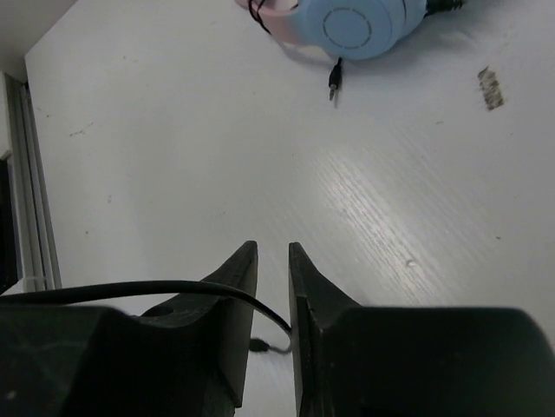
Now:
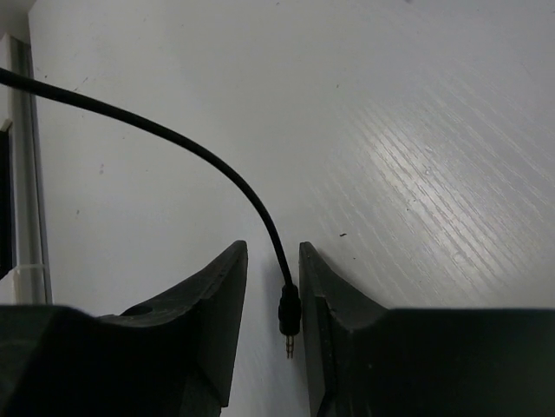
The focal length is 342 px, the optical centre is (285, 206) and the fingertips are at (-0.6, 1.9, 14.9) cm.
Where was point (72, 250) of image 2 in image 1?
[79, 264]
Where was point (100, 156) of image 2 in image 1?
[107, 188]
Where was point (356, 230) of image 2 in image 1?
[319, 246]
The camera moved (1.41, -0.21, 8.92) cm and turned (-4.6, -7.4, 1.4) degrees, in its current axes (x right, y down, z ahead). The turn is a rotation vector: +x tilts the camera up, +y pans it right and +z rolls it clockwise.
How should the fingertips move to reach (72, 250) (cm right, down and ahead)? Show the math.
In image 1: (79, 264)
Lens distortion: small
Corrected for the turn = (79, 264) rotated by (4.6, 7.4, -1.4) degrees = (138, 237)
Disparity in x = 138 - 72 = 66 px
Pixels from centre = 138 - 285 = -147 px
Depth = (focal length * move right - pixels from centre * move ahead) / disparity = (342 * 1.41 - (-147) * 8.92) / 66 = (482.22 - (-1311.24)) / 66 = 1793.46 / 66 = 27.2 cm
Right of the camera ~ -17.2 cm
Down from the camera ~ 3.6 cm
Offset = (right, down, depth) - fingertips = (-17.2, 3.6, 27.2) - (-0.6, 1.9, 14.9) = (-16.6, 1.7, 12.3) cm
If I closed now, would that point be between the fingertips? no
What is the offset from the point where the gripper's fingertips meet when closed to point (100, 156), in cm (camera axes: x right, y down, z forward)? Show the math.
In image 1: (107, 188)
Lens distortion: small
Corrected for the turn = (107, 188) rotated by (4.6, 7.4, -1.4) degrees = (158, 166)
Disparity in x = 158 - 100 = 58 px
Pixels from centre = 158 - 285 = -127 px
Depth = (focal length * move right - pixels from centre * move ahead) / disparity = (342 * 1.41 - (-127) * 8.92) / 58 = (482.22 - (-1132.84)) / 58 = 1615.06 / 58 = 27.8 cm
Right of the camera ~ -15.2 cm
Down from the camera ~ -4.0 cm
Offset = (right, down, depth) - fingertips = (-15.2, -4.0, 27.8) - (-0.6, 1.9, 14.9) = (-14.6, -5.9, 12.9) cm
If I closed now, would that point be between the fingertips? no
